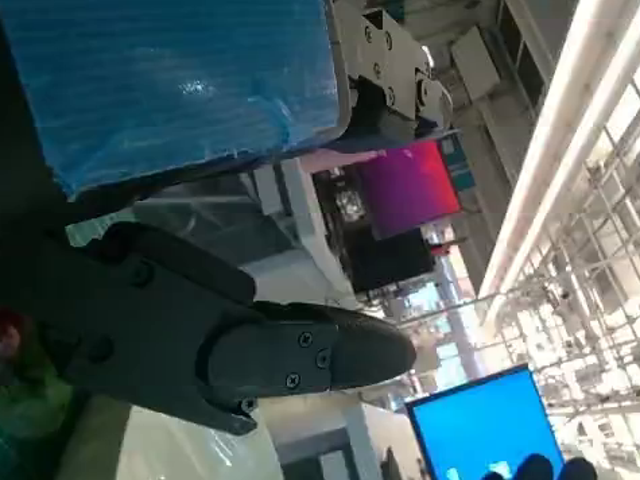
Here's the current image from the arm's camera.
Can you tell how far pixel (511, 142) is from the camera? The distance from the camera to pixel (511, 142) is 5.08m.
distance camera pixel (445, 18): From the look of it, pixel (445, 18) is 4.75m from the camera.
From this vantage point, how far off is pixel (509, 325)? The distance between the lens and pixel (509, 325) is 5.43m.
